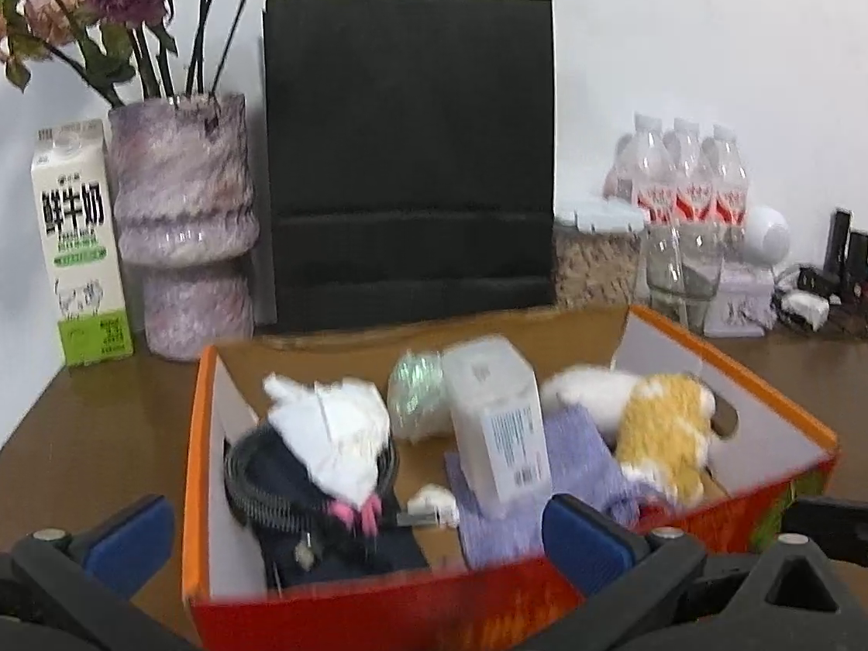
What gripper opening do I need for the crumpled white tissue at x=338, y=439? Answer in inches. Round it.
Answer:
2 inches.
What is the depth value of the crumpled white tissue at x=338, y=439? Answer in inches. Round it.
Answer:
10 inches.
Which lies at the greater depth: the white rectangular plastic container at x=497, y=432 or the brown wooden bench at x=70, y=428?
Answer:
The brown wooden bench.
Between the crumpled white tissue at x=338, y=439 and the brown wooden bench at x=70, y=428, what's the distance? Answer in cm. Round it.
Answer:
27 centimetres.
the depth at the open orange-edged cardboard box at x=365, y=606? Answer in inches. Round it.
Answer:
7 inches.
